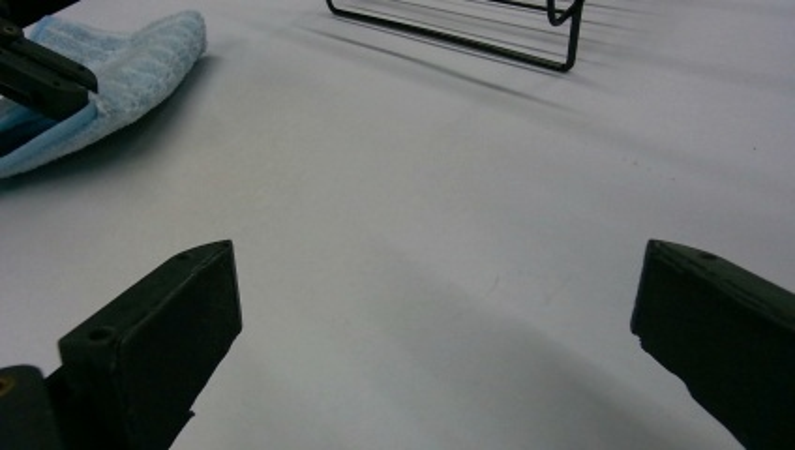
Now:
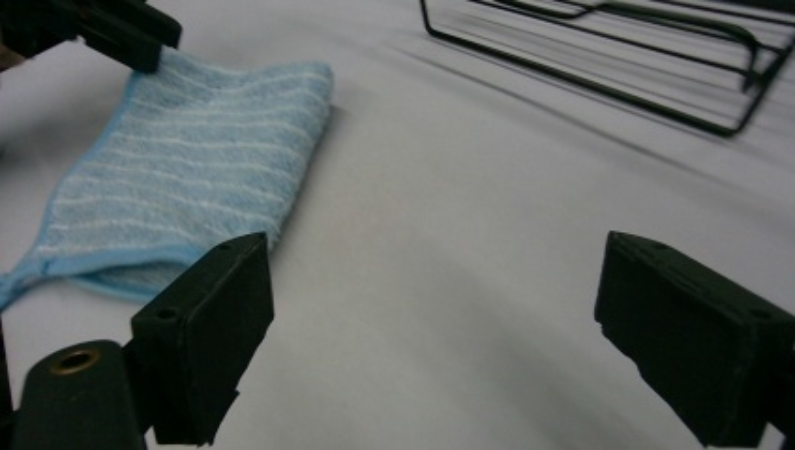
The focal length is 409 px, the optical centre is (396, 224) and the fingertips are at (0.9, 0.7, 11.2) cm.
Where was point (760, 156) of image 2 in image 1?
[588, 84]
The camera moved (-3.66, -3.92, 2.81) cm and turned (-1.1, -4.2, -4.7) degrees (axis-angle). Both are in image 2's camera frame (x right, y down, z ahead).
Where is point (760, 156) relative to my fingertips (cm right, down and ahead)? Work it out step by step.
Match in image 1: (588, 84)
Lens distortion: small
Without the rotation = (588, 84) rotated by (1.1, 4.2, 4.7) degrees = (639, 88)
Parallax in x = 639 − 760 = -121 px
Pixels from centre = 639 − 396 = 243 px
Depth = (focal length × move right − pixels from centre × move ahead) ÷ parallax = (409 × (-3.66) − 243 × 2.81) ÷ (-121) = (-1496.94 − 682.83) ÷ (-121) = -2179.77 ÷ (-121) = 18.0 cm
Right of the camera ≈ 16.2 cm
Down from the camera ≈ -3.0 cm
Offset = (right, down, depth) − fingertips = (16.2, -3.0, 18.0) − (0.9, 0.7, 11.2) = (15.3, -3.7, 6.8) cm
Between the fingers? no
